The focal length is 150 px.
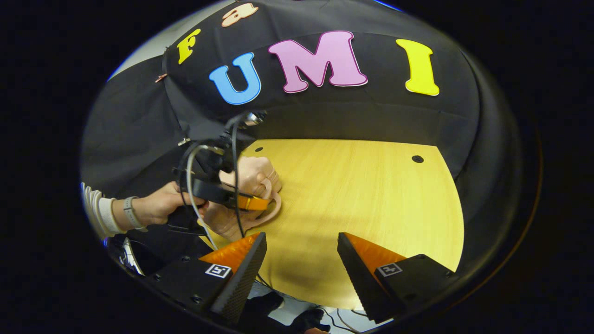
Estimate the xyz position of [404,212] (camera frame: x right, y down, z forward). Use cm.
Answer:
(30.9, 13.8, 33.5)

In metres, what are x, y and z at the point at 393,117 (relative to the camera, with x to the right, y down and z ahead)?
(0.423, -0.267, 0.519)

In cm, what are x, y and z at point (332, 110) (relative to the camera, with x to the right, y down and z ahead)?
(15.9, -31.9, 63.0)

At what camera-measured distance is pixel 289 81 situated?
56.7 centimetres

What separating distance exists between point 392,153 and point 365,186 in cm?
25.7

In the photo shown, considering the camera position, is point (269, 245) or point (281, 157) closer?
point (269, 245)

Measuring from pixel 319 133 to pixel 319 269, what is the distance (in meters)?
0.711

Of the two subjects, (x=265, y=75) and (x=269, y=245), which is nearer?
(x=269, y=245)

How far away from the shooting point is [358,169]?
54.9 centimetres

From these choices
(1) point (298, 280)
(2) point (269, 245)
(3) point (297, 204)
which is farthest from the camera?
(3) point (297, 204)

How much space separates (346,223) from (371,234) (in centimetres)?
8.0

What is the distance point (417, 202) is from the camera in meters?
0.341

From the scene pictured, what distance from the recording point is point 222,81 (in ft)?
2.081

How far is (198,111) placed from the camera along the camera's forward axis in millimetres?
815

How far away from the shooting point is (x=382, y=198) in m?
0.406

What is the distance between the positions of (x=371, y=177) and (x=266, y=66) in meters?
0.723

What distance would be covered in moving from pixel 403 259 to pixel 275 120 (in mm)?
867

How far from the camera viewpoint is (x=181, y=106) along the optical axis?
705 mm

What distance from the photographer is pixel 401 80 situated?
36.9 cm

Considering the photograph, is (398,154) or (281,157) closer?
(398,154)

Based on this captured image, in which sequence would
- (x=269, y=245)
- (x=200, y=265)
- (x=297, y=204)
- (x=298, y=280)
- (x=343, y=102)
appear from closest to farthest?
(x=200, y=265) < (x=298, y=280) < (x=269, y=245) < (x=297, y=204) < (x=343, y=102)

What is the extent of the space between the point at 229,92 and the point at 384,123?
0.849 meters

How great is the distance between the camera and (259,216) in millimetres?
450
